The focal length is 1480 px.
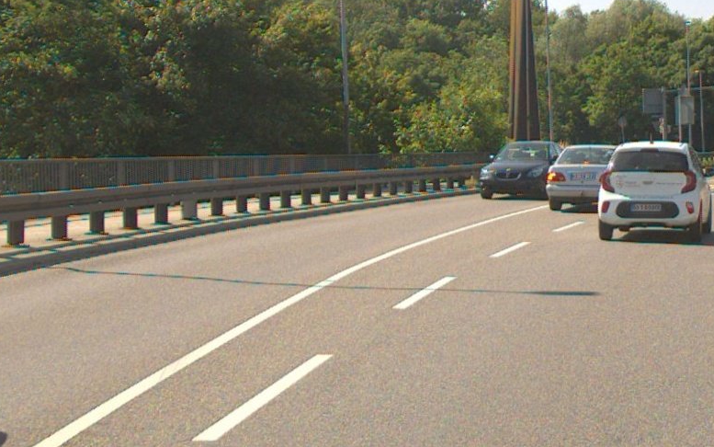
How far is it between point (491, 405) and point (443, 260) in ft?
34.2

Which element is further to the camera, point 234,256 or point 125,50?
point 125,50

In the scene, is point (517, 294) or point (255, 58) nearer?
point (517, 294)

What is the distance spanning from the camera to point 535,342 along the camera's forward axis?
11450 millimetres

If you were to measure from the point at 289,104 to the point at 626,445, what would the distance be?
121 ft

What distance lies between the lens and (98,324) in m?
12.8

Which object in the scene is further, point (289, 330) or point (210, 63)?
point (210, 63)

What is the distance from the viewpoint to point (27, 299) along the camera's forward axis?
1502 cm

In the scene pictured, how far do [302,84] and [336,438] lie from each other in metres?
36.8

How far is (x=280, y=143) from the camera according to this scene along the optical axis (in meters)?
43.5

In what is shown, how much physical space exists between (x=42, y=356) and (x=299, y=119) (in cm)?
3303

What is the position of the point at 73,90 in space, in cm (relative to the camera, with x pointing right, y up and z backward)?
(-826, 376, -4497)

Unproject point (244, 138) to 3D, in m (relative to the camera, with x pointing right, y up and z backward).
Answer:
(-3.20, 2.35, -43.63)

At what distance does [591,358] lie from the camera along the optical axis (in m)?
10.8

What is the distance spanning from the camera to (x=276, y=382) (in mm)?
9804

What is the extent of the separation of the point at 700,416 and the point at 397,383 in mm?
2082

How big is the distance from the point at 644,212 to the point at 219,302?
9277mm

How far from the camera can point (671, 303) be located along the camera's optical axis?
14113mm

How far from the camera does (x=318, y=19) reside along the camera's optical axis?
155 feet

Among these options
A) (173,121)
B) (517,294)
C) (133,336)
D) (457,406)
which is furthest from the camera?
(173,121)

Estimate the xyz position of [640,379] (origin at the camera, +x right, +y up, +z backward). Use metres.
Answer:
(1.87, -0.99, -9.77)

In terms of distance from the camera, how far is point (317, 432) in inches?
318

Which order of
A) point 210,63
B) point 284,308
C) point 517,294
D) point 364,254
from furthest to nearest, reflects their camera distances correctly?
point 210,63 > point 364,254 > point 517,294 > point 284,308
